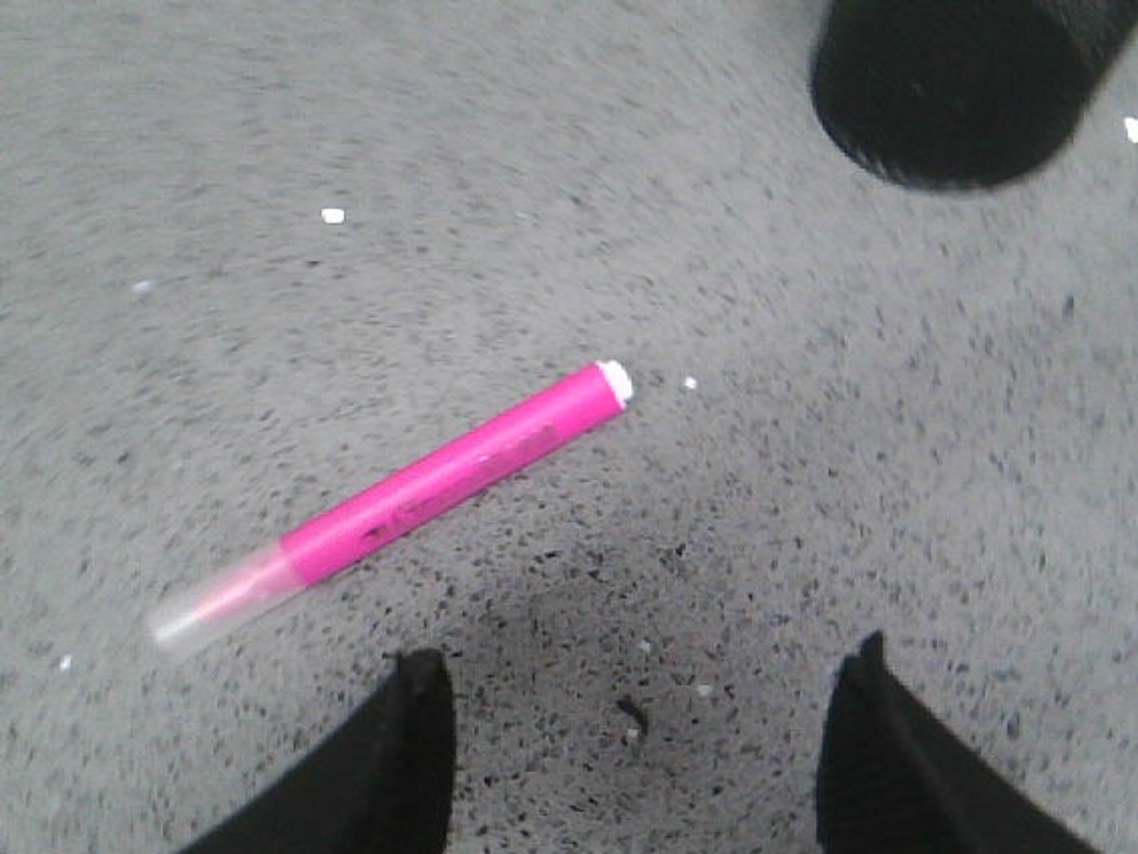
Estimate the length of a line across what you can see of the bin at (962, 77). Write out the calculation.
Real size ≈ 7.7 cm
Edge pixels: (811, 96), (1092, 96)
Size in the image = 1092 - 811 = 281 px
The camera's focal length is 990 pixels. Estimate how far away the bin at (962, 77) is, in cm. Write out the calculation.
Distance = focal length · real size / size in the image = 990 · 7.7 / 281 = 27.1 cm
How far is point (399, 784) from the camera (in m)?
0.086
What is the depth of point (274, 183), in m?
0.298
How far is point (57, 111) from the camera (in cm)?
30.9
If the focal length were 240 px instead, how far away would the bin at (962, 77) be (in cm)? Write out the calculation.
Distance = focal length · real size / size in the image = 240 · 7.7 / 281 = 6.6 cm
